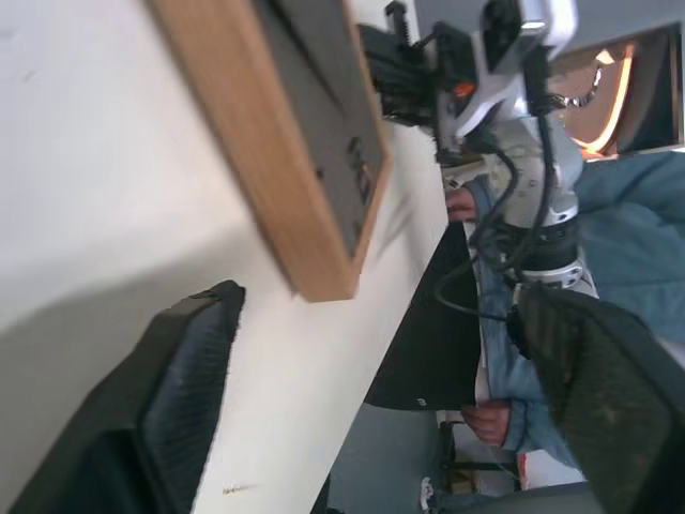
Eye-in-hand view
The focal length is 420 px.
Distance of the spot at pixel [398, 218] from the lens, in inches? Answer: approx. 15.2 inches
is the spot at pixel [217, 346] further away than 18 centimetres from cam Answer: no
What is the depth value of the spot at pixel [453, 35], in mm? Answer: approx. 242 millimetres
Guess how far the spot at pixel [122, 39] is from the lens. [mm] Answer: approx. 105 millimetres
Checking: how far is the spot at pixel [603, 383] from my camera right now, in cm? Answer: approx. 7.0 centimetres
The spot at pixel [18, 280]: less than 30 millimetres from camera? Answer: no
